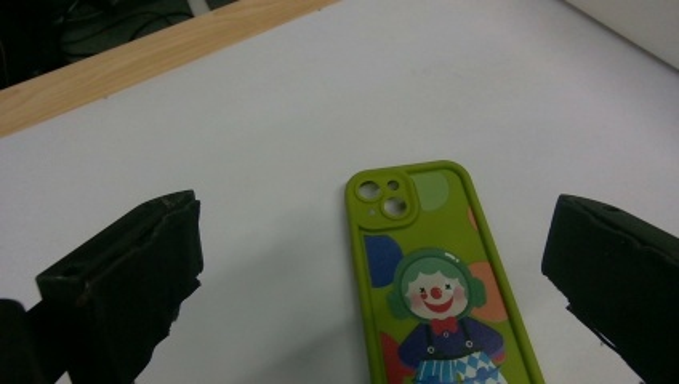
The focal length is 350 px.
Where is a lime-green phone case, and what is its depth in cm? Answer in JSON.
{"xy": [445, 336], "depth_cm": 16.4}
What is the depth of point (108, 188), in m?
0.236
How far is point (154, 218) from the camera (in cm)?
7.2
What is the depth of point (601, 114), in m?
0.235
